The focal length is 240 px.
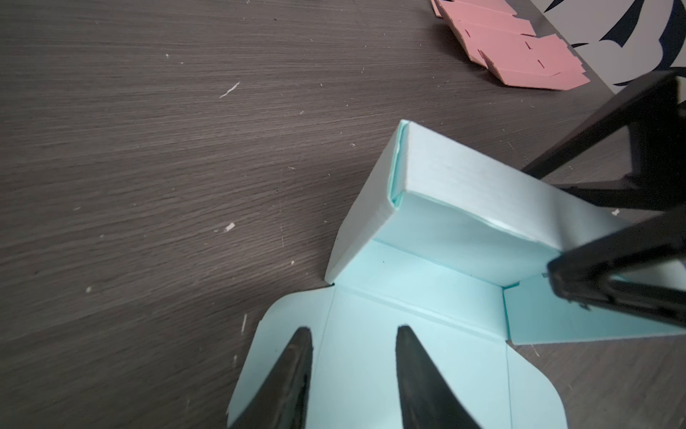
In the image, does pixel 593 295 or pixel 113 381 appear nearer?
pixel 593 295

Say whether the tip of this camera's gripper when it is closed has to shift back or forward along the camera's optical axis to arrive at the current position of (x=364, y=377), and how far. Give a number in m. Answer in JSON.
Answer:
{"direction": "forward", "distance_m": 0.053}

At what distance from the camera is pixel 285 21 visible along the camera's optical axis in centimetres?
26.2

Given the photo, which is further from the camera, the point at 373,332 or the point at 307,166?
the point at 307,166

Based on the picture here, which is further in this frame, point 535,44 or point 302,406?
point 535,44

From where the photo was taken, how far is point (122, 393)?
115 millimetres

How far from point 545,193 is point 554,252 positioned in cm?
2.6

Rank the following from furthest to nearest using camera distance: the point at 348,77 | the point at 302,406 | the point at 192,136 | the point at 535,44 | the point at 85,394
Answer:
the point at 535,44 → the point at 348,77 → the point at 192,136 → the point at 85,394 → the point at 302,406

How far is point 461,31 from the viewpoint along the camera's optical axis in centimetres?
31.6

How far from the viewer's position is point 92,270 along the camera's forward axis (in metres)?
0.131

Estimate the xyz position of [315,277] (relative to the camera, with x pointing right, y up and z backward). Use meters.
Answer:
(-0.025, -0.046, -0.163)

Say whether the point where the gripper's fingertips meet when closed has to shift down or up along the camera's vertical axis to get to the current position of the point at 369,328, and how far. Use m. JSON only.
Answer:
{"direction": "down", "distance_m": 0.026}

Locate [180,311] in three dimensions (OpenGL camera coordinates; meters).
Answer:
(-0.096, -0.056, -0.135)

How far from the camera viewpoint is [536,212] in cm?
10.0

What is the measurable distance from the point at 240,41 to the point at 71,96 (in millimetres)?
133

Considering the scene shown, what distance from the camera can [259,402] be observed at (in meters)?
0.062

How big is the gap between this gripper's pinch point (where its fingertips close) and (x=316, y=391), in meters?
0.069

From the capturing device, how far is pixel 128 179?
0.504ft

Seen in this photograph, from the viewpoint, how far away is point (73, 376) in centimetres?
11.3

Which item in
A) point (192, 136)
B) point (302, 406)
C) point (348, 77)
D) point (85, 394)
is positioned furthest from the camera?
point (348, 77)

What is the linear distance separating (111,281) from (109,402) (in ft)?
0.175

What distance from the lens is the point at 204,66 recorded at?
0.206 metres

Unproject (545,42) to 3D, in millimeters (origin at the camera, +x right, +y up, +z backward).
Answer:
(362, 282, -447)

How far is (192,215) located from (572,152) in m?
0.227

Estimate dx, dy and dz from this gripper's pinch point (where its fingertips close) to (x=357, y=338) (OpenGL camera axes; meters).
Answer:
(0.004, -0.030, -0.061)

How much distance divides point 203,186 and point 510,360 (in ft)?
0.823

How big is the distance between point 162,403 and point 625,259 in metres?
0.202
